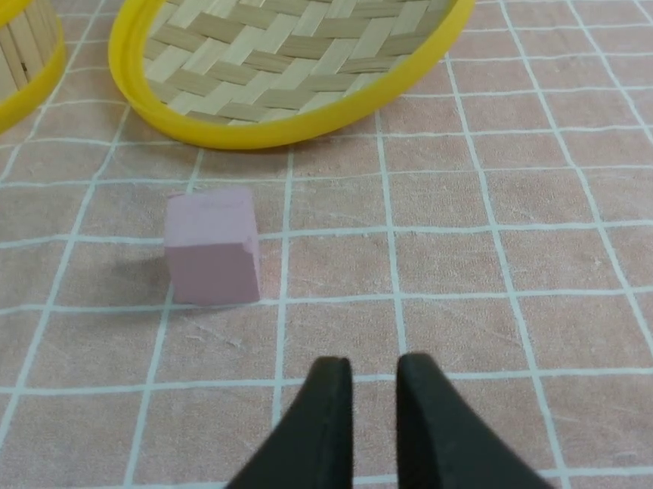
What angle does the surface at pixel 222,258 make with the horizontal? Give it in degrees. 89
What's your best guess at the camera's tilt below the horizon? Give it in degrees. 44
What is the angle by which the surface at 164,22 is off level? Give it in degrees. 14
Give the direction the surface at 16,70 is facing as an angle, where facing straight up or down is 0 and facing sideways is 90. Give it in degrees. 89
